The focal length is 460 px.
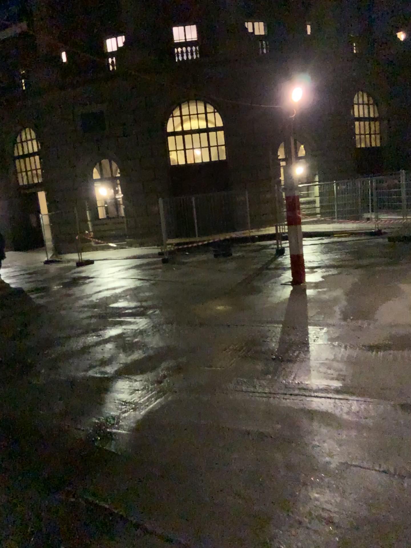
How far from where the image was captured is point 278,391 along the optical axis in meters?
3.38

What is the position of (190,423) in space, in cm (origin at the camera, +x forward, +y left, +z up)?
(299, 9, -102)

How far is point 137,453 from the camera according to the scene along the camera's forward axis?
2.64 metres

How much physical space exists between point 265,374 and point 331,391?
610 mm

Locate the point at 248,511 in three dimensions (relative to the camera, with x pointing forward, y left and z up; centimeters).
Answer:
(205, -20, -110)

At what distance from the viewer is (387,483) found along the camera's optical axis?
2.17 metres

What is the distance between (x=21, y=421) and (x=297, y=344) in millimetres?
2502

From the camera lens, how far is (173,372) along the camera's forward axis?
398cm

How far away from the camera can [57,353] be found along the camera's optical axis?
4.71 meters

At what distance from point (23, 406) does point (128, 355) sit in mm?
1318

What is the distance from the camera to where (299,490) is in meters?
2.18

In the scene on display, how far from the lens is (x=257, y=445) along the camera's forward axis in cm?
263

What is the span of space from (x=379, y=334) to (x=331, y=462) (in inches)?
91.1

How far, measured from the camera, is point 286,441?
2.65 metres

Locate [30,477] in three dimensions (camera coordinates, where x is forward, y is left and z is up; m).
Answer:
(2.52, 0.96, -1.16)

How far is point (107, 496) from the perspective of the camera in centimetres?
228
